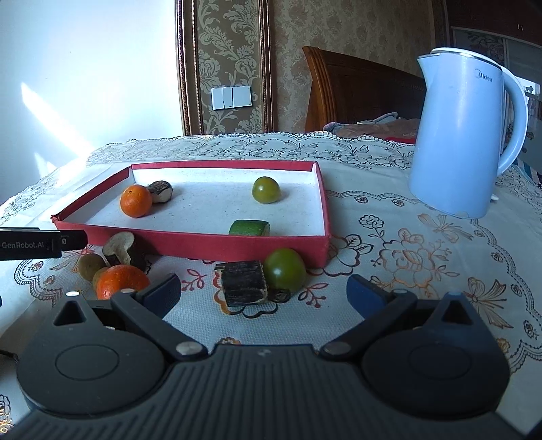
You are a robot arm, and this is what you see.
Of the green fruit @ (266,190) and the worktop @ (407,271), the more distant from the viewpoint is the green fruit.
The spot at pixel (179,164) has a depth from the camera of 15.1 in.
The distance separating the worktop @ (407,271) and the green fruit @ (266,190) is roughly 7.1 in.
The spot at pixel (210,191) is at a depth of 13.9 in.
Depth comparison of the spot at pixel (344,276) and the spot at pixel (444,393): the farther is the spot at pixel (344,276).
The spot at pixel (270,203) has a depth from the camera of 12.3 in.
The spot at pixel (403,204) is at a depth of 11.9 in.
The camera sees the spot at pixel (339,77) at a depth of 44.4 in.
